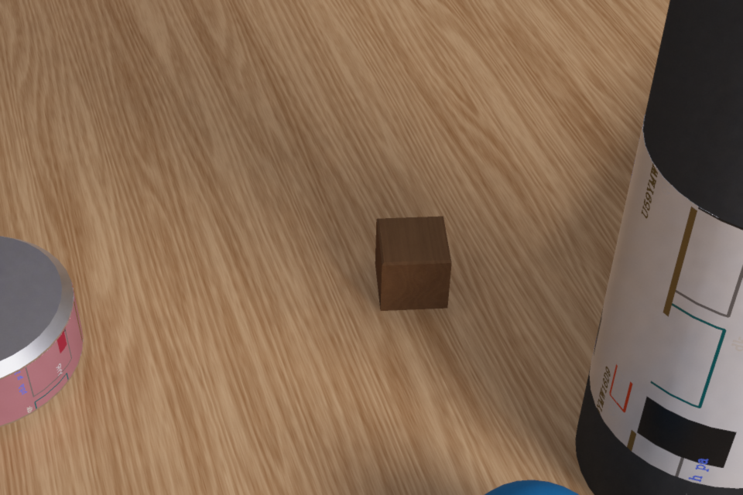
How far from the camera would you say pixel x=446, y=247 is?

51.6 centimeters

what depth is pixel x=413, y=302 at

52.5 centimeters

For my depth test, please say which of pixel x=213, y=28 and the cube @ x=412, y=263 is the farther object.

Pixel x=213, y=28

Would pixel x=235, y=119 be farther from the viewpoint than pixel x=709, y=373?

Yes

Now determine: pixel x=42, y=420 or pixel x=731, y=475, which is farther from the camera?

Pixel x=42, y=420

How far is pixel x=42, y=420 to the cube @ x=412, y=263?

16.3 centimeters

